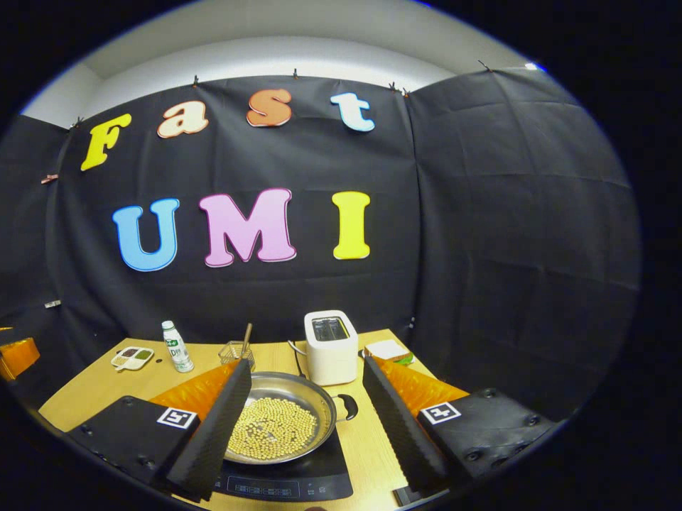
measured depth of the white toaster @ (331, 346): 50.7 cm
the small bottle @ (176, 346) depth (from camera): 50.7 cm
real distance the white toaster @ (331, 346) to the divided dish @ (132, 358): 75.2 cm
the divided dish @ (132, 358) depth value: 49.0 cm
